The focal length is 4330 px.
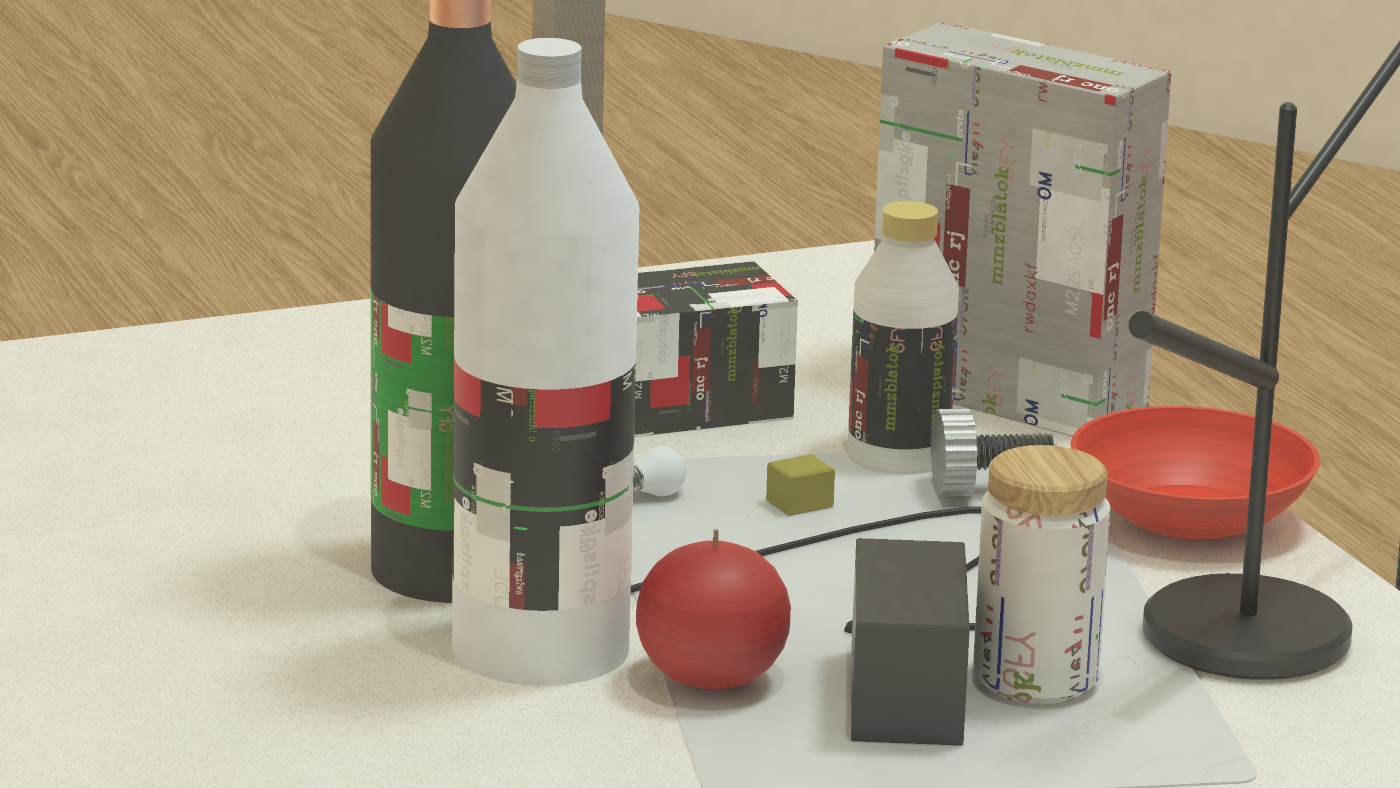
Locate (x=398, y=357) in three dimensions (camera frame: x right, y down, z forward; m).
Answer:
(-0.151, -0.018, 2.164)

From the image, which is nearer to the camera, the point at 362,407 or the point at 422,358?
the point at 422,358

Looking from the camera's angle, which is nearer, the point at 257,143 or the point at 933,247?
the point at 933,247

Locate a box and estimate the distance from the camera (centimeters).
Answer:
(713, 348), 241.6 centimeters

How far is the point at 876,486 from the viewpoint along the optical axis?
92.83 inches

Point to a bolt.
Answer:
[968, 450]

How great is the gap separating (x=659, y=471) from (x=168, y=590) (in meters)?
0.280

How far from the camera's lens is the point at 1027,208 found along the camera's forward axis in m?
2.410

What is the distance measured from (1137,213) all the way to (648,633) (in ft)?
1.542

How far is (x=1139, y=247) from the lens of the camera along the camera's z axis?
2421 mm

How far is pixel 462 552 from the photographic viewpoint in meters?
2.111

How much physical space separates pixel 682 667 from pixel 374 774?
0.538ft

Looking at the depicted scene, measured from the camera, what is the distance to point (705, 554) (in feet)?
6.859

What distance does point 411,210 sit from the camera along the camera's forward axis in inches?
83.90

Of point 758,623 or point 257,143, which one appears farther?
point 257,143

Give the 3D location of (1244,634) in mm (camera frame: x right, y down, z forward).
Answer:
(271, 120, 2154)

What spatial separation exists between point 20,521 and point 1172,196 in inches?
130.69

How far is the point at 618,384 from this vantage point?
207.6cm

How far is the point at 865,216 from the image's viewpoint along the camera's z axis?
5345mm
